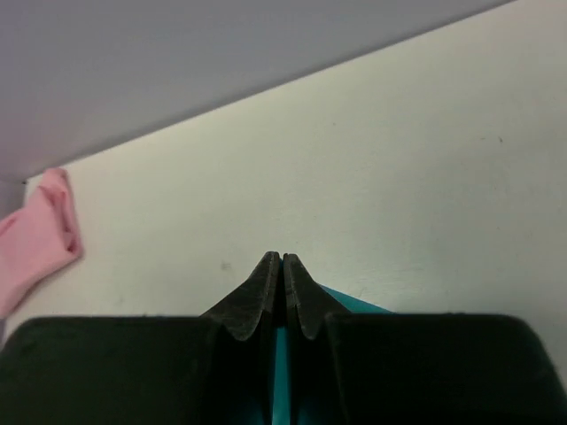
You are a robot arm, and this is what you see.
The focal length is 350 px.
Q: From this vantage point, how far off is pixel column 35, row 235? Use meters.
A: Maybe 0.605 meters.
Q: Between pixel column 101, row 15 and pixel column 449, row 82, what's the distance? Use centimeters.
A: 41.2 centimeters or so.
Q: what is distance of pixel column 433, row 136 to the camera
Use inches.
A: Estimated at 16.1 inches.
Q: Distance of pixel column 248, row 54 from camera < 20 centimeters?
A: No
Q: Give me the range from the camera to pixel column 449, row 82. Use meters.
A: About 0.419 meters from the camera.
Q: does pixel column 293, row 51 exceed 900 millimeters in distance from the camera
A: No
